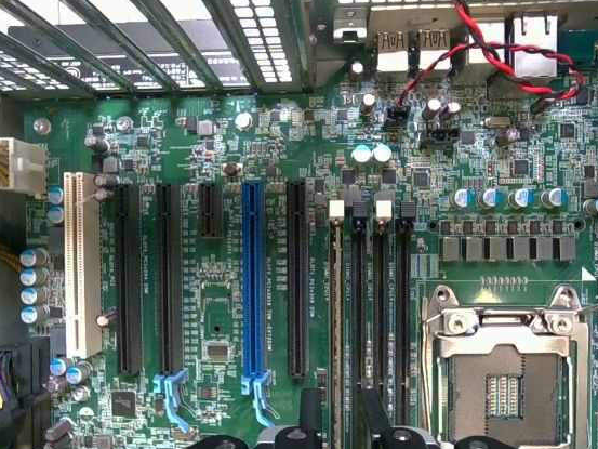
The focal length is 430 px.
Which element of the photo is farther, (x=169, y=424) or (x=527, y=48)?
(x=169, y=424)

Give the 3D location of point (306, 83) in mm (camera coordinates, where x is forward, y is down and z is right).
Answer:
(197, -64, 4)

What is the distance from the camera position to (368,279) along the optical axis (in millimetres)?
200

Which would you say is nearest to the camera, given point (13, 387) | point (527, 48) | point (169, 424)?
point (527, 48)

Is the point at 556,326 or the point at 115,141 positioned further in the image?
the point at 115,141

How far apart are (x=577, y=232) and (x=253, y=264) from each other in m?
0.153

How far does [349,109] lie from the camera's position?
0.672 ft

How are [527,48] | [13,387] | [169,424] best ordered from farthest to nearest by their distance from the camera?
[169,424] > [13,387] > [527,48]

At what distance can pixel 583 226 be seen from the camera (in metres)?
0.194

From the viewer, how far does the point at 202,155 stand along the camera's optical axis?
21.0 cm

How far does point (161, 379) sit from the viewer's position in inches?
7.77

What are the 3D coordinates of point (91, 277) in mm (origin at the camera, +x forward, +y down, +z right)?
(203, 25, -99)

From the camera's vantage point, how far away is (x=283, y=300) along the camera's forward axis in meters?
0.205

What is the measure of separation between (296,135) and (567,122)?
0.127m

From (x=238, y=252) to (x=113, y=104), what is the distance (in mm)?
96

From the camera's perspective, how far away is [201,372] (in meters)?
0.207

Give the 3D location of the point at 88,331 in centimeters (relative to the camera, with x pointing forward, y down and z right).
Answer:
(19.9, 5.0, -9.9)

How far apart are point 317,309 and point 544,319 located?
0.345 feet

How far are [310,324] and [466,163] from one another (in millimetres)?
106

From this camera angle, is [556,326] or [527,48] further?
[556,326]

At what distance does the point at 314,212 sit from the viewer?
0.672 feet

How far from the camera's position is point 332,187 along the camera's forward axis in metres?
0.204

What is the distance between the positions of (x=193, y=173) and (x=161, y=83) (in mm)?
43
